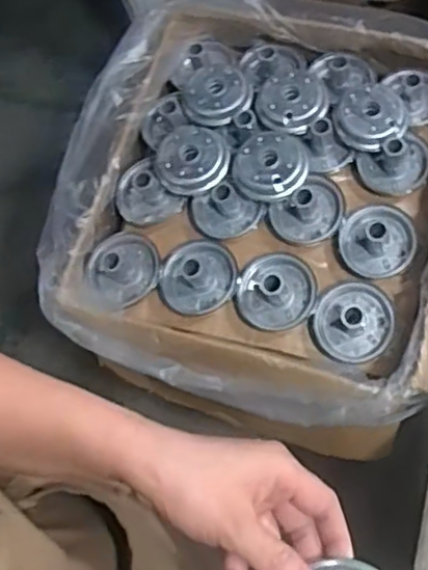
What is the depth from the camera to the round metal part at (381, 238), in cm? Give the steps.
Opposite edges: (336, 243), (417, 243)
Real size parallel to the image plane ≈ 9.4 cm
Size in pixels = 417 − 336 = 81 px
Focal length ≈ 670 px
Depth = focal length × real size ÷ size in pixels = 670 × 9.4 ÷ 81 = 77.8 cm
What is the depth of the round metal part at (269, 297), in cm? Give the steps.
Opposite edges: (233, 297), (315, 297)
Real size parallel to the image plane ≈ 9.4 cm
Size in pixels = 315 − 233 = 82 px
Depth = focal length × real size ÷ size in pixels = 670 × 9.4 ÷ 82 = 76.8 cm
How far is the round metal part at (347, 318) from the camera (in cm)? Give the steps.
Opposite edges: (310, 323), (394, 323)
Real size parallel to the image plane ≈ 9.3 cm
Size in pixels = 394 − 310 = 84 px
Depth = focal length × real size ÷ size in pixels = 670 × 9.3 ÷ 84 = 74.2 cm
